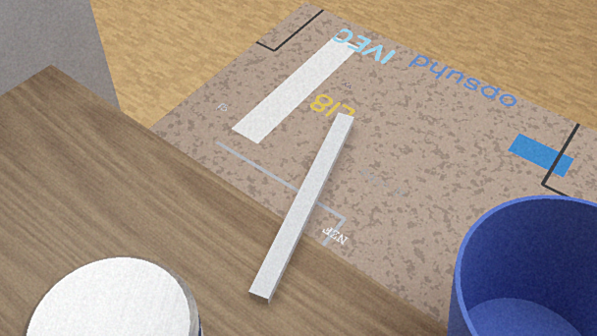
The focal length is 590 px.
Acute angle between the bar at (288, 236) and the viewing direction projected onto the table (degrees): 20
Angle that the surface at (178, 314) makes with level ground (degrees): 0
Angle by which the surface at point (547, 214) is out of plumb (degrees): 8
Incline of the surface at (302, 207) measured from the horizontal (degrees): 0
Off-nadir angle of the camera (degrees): 39
